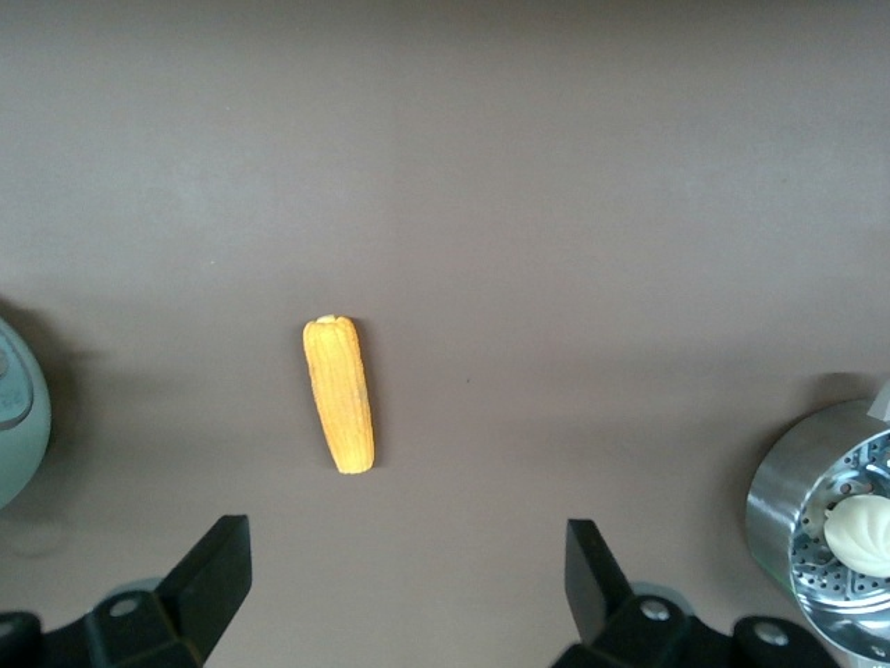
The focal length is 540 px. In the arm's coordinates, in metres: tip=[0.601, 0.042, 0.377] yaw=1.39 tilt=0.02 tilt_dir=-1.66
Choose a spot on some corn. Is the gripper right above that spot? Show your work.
Corn: pixel (341, 395)
Where the gripper would land: (443, 351)
Error right in the picture ≈ -0.094 m
Error up in the picture ≈ -0.033 m
Picture right, in the arm's axes = (cos(yaw), sin(yaw)) = (cos(1.39), sin(1.39)) = (0.180, 0.984)
Picture up, in the arm's axes = (-sin(yaw), cos(yaw)) = (-0.984, 0.180)
Move = error right · picture right + error up · picture up = -0.094 · (0.180, 0.984) + (-0.033) · (-0.984, 0.180) = (0.016, -0.098) m
New position = tip + move = (0.601, 0.042) + (0.016, -0.098) = (0.617, -0.056) m
Length of the move = √(0.016² + (-0.098)²) = 0.099 m
Lined up (within 0.02 m)? 0.099 ≥ 0.02, so no
